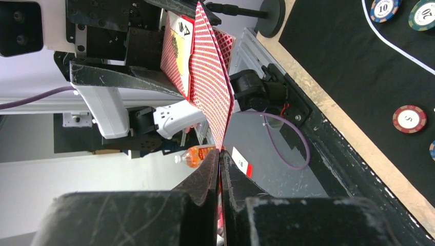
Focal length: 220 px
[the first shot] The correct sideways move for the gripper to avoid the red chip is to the left.
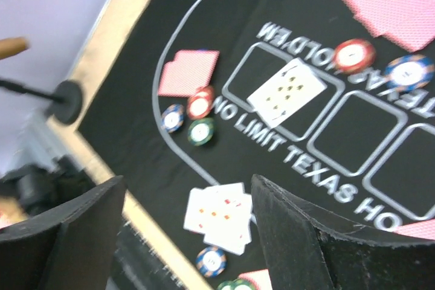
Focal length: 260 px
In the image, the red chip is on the right.
